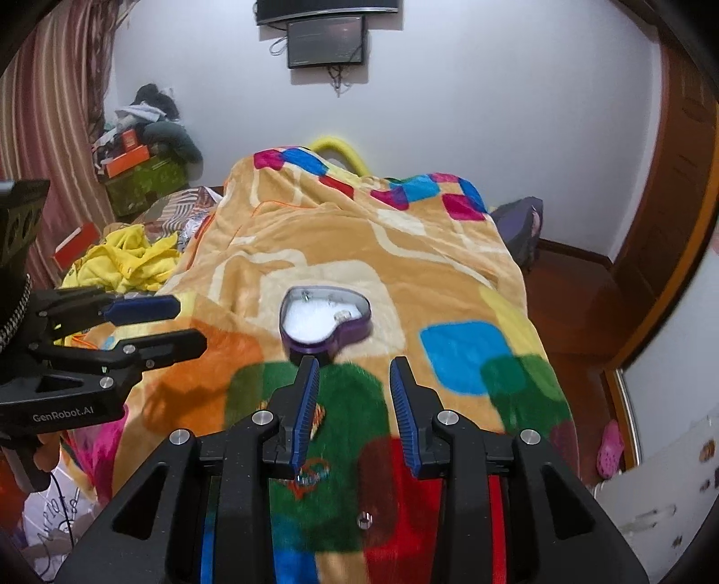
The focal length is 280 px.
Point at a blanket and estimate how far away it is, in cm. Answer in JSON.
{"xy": [341, 243], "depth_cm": 41.3}
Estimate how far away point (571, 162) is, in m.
1.082
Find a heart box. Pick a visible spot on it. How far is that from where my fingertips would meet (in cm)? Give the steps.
Where the fingertips would meet: at (353, 373), depth ~ 12.9 cm
Heart box: at (325, 321), depth ~ 28.7 cm
Ahead = object depth - fingertip depth = 28.7 - 12.9 = 15.8 cm
Right of the fingertips ~ -2.8 cm
Down from the fingertips ~ -1.1 cm
Total distance = sqrt(ahead**2 + right**2 + down**2) = sqrt(15.8**2 + (-2.8)**2 + (-1.1)**2) = 16.1 cm
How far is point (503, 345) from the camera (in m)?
0.281
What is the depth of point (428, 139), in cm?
125.7
